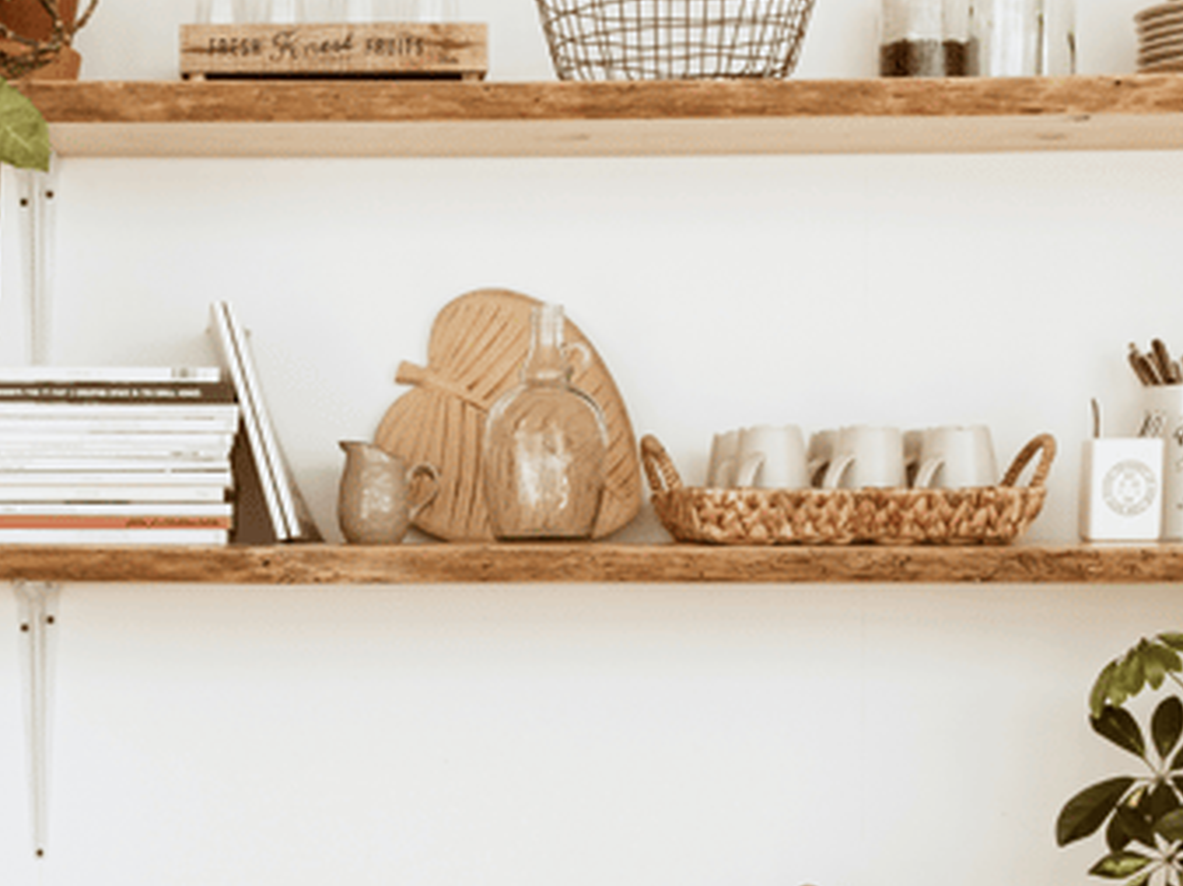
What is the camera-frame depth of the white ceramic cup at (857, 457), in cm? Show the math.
Opposite edges: (821, 465), (905, 465)
Actual size across the line of sight ≈ 9.1 cm
Size in the image = 905 - 821 = 84 px
Focal length ≈ 1980 px
Depth = focal length · actual size / size in the image = 1980 · 9.1 / 84 = 214.5 cm
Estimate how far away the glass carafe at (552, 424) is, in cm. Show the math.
Opposite edges: (545, 303), (543, 541)
Actual size across the line of sight ≈ 25.4 cm
Size in the image = √((545 - 543)² + (541 - 303)²) = 238 px
Depth = focal length · actual size / size in the image = 1980 · 25.4 / 238 = 211.3 cm
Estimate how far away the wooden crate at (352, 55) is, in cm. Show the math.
Opposite edges: (179, 51), (487, 51)
Actual size across the line of sight ≈ 32.5 cm
Size in the image = 487 - 179 = 308 px
Depth = focal length · actual size / size in the image = 1980 · 32.5 / 308 = 208.9 cm
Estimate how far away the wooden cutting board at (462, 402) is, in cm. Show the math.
Opposite edges: (372, 436), (636, 436)
Actual size across the line of sight ≈ 30.7 cm
Size in the image = 636 - 372 = 264 px
Depth = focal length · actual size / size in the image = 1980 · 30.7 / 264 = 230.2 cm
